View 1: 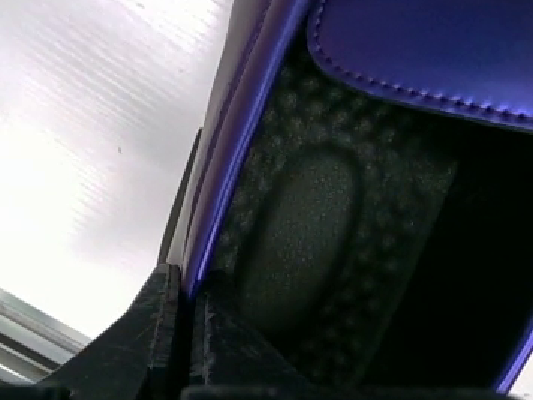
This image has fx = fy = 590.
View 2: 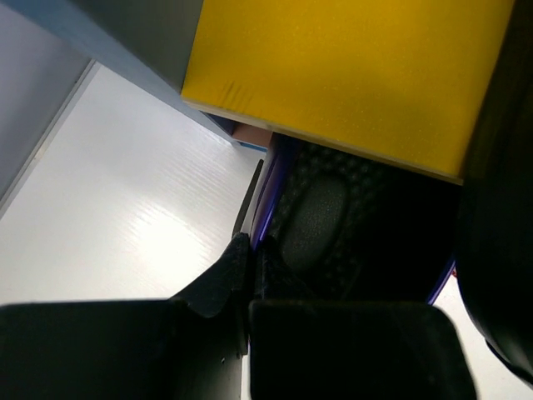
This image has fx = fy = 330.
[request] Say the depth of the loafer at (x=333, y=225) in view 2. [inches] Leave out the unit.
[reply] 6.8
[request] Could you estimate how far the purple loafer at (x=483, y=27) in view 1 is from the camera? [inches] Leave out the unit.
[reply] 4.1
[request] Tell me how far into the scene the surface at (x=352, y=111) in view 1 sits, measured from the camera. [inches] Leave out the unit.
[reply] 7.2
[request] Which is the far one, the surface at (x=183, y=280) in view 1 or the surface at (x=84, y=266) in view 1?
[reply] surface at (x=84, y=266) in view 1
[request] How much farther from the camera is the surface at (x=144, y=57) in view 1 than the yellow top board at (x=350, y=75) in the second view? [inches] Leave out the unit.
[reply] 9.8
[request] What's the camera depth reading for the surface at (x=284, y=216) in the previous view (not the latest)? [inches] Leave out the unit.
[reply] 7.2
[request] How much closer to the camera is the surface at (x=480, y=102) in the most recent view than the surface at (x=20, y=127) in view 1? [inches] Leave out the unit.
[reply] 9.7
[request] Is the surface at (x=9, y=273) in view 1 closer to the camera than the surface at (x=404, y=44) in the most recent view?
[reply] nope
